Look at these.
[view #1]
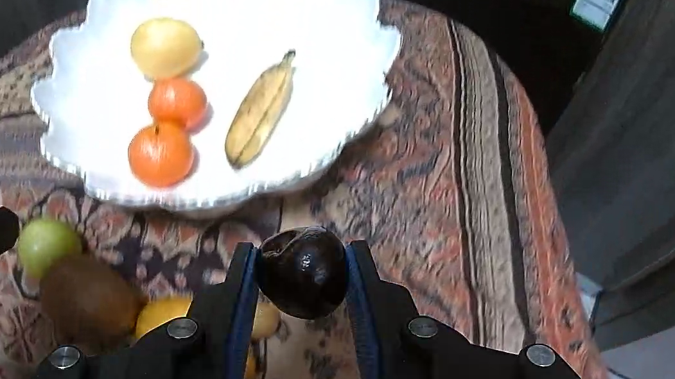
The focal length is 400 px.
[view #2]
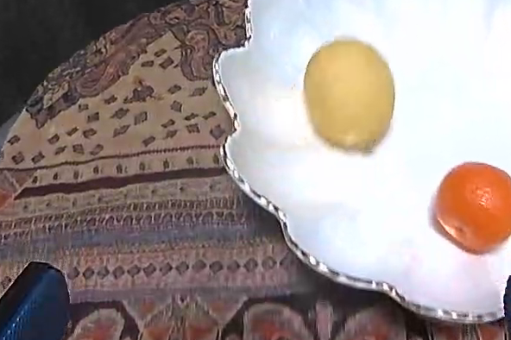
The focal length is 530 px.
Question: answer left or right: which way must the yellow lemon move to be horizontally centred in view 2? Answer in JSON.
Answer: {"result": "left"}

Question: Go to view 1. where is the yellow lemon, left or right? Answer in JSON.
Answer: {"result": "left"}

